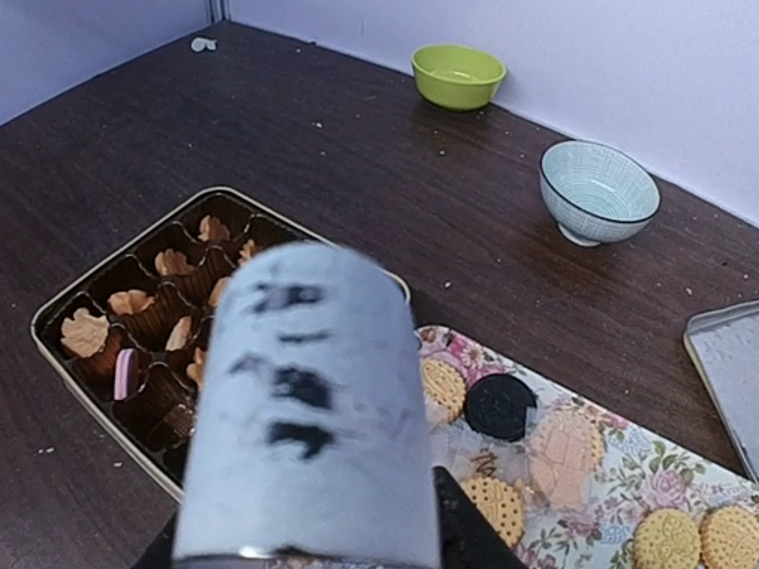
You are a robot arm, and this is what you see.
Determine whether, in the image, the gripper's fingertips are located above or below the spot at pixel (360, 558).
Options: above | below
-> above
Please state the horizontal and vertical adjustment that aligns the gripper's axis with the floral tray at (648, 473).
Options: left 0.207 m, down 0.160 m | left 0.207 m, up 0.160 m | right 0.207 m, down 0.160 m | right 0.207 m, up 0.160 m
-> right 0.207 m, down 0.160 m
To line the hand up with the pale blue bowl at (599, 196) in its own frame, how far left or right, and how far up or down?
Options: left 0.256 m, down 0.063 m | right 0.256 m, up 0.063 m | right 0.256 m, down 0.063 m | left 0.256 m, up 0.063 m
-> right 0.256 m, down 0.063 m
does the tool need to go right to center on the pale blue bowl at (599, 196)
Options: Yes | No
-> Yes
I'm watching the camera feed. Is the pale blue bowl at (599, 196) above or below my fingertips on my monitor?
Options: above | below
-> above
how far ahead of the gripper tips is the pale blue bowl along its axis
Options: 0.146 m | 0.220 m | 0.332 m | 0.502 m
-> 0.332 m
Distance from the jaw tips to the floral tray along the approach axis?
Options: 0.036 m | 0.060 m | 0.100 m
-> 0.100 m
